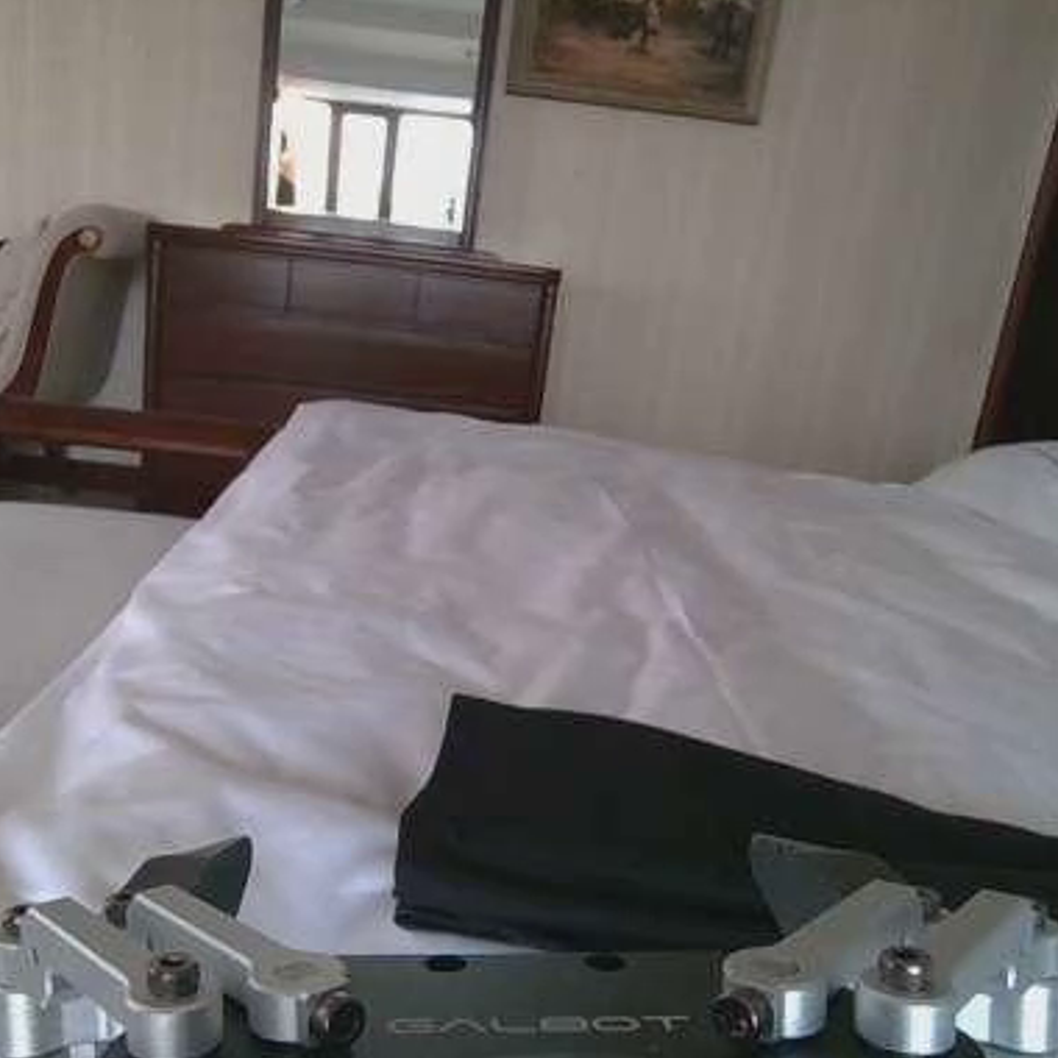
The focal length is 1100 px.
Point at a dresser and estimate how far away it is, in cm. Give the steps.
Location: (268, 321)
Endpoints: (149, 314), (547, 359)
Apparent size = sqrt((547 - 149)^2 + (359 - 314)^2) = 401 px
Physical size ≈ 113.9 cm
Depth = focal length * physical size / apparent size = 1100 * 113.9 / 401 = 312.4 cm
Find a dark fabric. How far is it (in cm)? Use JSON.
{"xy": [572, 831], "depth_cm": 48.0}
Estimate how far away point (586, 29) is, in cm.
332.7
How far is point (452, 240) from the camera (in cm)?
346.2
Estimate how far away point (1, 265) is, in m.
3.100
